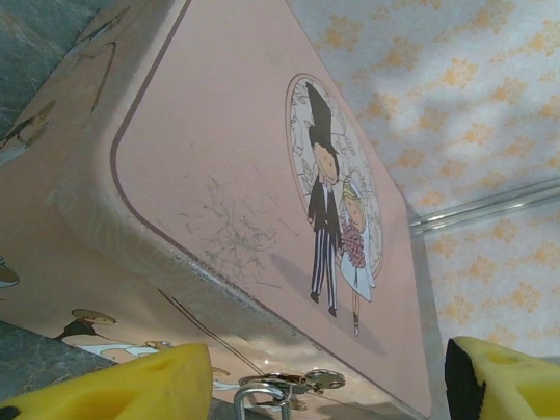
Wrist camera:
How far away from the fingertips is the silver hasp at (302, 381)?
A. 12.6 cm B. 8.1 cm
B.
